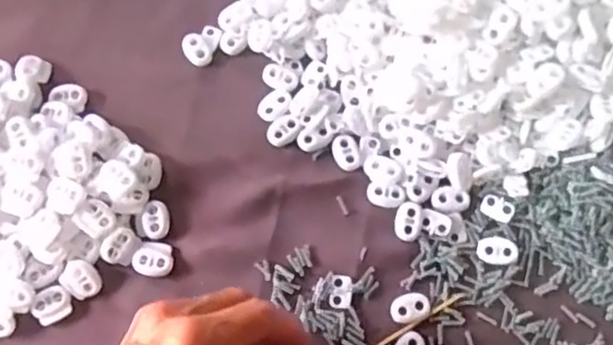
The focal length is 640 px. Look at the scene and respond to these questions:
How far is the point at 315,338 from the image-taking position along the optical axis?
364mm

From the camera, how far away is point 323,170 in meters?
0.39

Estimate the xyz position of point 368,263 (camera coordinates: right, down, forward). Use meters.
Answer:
(0.036, 0.053, 0.373)

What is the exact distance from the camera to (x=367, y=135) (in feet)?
1.28

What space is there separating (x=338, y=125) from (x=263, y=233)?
79mm

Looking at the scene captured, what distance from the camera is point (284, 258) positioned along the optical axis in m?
0.37

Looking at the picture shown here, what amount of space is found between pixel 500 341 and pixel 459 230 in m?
0.07

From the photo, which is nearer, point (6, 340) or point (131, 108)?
point (6, 340)

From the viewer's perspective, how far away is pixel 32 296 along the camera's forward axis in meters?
0.36

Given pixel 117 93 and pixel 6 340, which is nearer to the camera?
pixel 6 340

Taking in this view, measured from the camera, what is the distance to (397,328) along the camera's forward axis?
36.5 cm

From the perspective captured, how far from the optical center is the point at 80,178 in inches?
14.67

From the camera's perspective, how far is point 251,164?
0.39m

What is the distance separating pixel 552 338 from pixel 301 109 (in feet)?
0.64

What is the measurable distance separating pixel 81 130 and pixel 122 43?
67 mm

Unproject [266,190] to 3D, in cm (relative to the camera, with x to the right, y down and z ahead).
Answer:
(-2.4, 1.0, 38.4)

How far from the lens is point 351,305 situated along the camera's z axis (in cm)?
36.8

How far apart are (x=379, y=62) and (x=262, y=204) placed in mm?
111

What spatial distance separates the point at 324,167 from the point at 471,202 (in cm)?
9.0

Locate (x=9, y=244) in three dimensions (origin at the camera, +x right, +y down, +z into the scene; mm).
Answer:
(-168, 40, 363)
